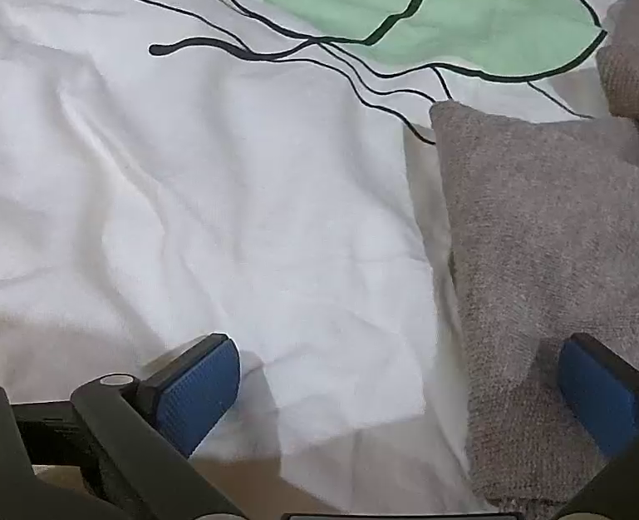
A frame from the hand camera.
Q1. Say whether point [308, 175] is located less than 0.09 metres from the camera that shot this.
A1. no

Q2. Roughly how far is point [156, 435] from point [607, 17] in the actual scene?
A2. It's about 370 millimetres.

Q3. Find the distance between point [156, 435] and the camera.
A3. Maybe 85 millimetres.

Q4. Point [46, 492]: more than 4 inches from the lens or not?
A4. no

